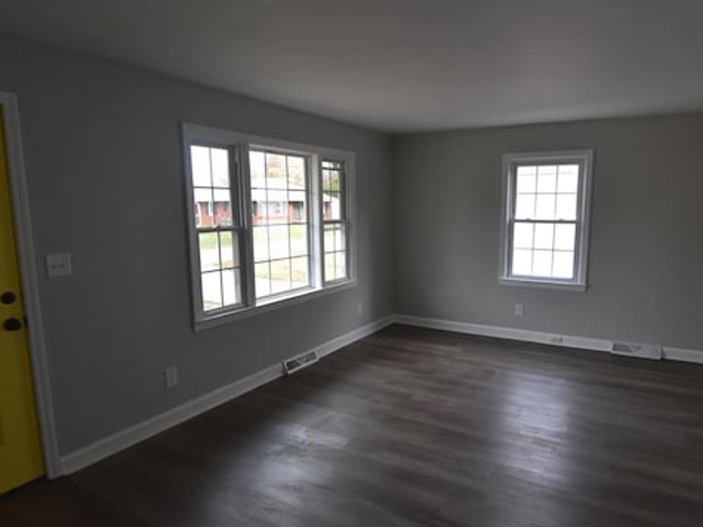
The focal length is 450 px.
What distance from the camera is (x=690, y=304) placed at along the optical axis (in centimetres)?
405

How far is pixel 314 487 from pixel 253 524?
1.26 ft

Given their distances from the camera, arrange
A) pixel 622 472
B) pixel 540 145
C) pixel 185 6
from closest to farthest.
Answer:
pixel 185 6 → pixel 622 472 → pixel 540 145

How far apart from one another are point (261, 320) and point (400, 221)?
2.46 m

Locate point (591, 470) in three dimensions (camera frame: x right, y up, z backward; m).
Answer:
(1.43, -1.23, -2.51)

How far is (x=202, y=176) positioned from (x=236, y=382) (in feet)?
5.44

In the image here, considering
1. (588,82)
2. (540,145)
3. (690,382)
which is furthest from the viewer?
(540,145)

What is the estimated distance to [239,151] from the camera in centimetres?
362

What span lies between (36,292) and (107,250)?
17.0 inches

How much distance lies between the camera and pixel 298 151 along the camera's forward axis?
421 cm

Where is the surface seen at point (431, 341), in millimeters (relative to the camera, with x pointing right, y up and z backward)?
(938, -898, -5096)

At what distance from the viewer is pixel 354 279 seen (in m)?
5.12

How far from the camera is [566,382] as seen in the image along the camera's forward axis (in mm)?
3766

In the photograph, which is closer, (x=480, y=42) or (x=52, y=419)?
(x=480, y=42)

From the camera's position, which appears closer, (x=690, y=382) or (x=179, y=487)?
(x=179, y=487)

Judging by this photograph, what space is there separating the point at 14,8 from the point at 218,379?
257 cm

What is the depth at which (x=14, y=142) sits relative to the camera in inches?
98.0

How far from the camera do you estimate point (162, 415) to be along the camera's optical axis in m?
3.26

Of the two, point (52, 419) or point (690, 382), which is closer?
point (52, 419)

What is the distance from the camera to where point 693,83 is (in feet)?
9.53

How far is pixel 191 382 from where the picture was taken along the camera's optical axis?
3454 millimetres

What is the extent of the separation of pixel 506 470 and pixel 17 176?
3123mm

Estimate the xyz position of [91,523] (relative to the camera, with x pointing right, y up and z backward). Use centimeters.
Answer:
(-127, -128, -233)
